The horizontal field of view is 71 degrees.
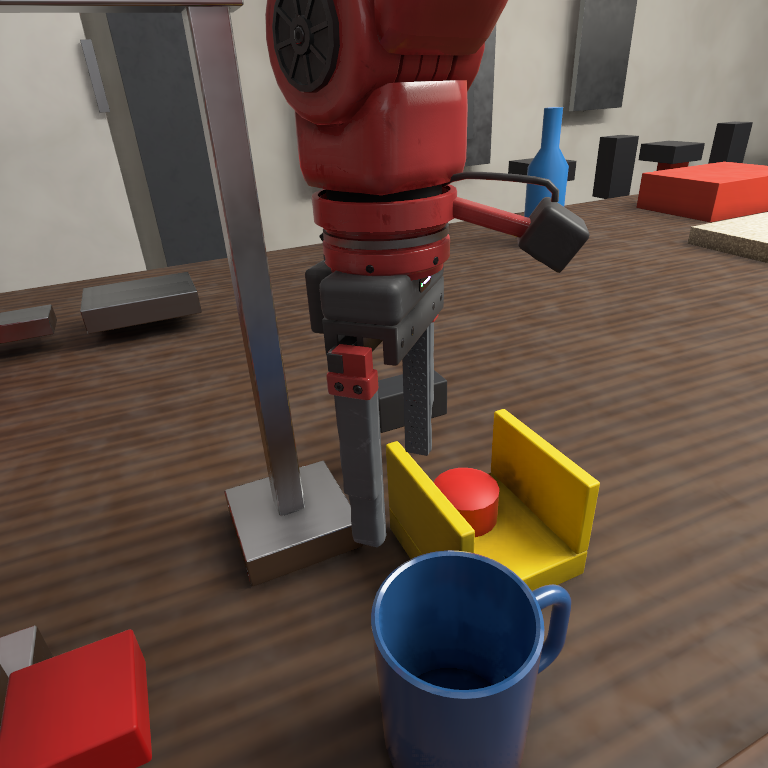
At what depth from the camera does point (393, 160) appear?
0.219 meters

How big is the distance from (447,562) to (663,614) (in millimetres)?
201

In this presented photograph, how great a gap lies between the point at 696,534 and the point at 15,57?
8.708 ft

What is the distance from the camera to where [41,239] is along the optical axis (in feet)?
7.592

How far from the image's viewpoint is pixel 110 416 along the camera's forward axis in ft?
2.295

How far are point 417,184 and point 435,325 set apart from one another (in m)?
0.684

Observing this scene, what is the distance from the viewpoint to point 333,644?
397 millimetres

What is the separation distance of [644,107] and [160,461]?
14.096 feet

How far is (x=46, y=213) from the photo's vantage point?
2.282m

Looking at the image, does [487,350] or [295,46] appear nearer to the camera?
[295,46]

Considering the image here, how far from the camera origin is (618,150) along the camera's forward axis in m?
1.846

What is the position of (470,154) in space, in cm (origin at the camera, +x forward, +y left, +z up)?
(321.3, -51.3, 136.2)

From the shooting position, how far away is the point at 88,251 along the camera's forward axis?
7.894ft

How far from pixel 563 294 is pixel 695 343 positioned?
0.267 meters

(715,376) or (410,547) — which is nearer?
(410,547)

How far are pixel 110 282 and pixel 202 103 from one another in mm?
1030

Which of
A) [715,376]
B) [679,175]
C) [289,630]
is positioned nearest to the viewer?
[289,630]

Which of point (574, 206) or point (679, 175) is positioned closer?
point (679, 175)

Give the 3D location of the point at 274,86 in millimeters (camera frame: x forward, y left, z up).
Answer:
(2775, 561, 1525)

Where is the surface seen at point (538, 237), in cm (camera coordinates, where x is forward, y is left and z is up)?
(23.9, -6.8, 6.5)

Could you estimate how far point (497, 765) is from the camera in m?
0.284

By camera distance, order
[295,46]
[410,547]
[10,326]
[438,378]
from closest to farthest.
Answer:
1. [295,46]
2. [410,547]
3. [438,378]
4. [10,326]

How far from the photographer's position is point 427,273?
0.258 metres
